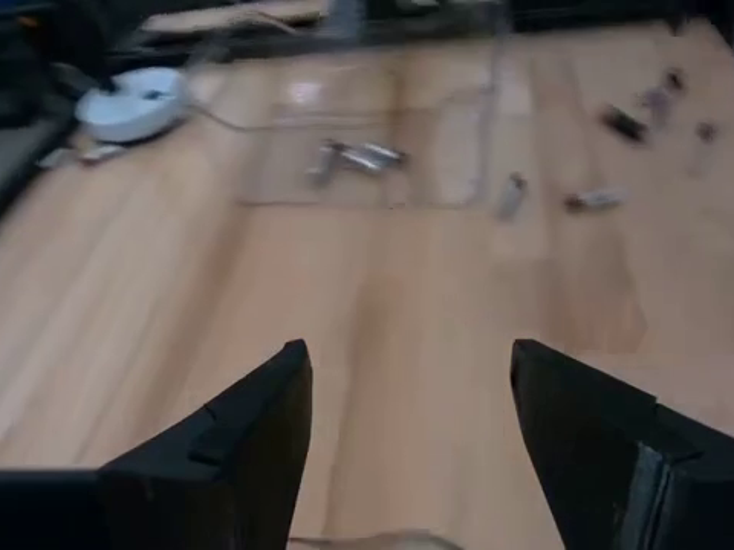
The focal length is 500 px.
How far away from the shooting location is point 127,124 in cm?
53.6

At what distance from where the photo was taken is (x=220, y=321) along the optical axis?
0.37 m

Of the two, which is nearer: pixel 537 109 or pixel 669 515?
pixel 669 515

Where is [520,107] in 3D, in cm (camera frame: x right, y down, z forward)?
(15.1, -16.4, 48.9)

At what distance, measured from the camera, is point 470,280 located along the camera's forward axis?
35.8cm

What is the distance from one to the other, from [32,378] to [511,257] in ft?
1.19

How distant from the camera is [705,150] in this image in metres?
0.41

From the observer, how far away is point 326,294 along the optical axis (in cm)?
36.9

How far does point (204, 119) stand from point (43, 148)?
0.18 m

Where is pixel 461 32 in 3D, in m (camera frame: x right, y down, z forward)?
(0.112, -0.290, 0.595)

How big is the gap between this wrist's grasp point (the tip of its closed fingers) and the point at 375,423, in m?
0.20

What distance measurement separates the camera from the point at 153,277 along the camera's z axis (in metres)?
0.41

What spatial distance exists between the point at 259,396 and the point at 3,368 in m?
0.39

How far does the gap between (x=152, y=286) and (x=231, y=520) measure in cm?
37.7

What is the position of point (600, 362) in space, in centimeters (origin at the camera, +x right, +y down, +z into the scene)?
(14.2, 5.4, 30.2)

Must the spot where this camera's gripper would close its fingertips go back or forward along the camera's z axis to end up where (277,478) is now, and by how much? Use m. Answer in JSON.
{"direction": "back", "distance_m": 0.031}

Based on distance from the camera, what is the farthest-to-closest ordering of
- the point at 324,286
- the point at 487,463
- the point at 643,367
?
the point at 324,286
the point at 643,367
the point at 487,463

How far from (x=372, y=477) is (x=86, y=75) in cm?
61.7

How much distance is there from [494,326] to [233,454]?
28.8cm

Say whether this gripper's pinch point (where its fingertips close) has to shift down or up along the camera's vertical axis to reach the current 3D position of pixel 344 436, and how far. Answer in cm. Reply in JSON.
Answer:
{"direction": "down", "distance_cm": 7.6}

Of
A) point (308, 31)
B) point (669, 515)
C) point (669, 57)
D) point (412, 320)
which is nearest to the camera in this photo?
point (669, 515)

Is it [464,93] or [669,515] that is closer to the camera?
[669,515]

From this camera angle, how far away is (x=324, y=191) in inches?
17.59

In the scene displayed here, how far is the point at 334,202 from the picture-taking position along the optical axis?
435mm

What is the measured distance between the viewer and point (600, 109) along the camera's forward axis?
18.27 inches

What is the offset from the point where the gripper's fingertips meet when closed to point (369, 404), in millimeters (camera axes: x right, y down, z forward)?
(-7, 60, 197)

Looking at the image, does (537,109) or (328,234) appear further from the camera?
(537,109)
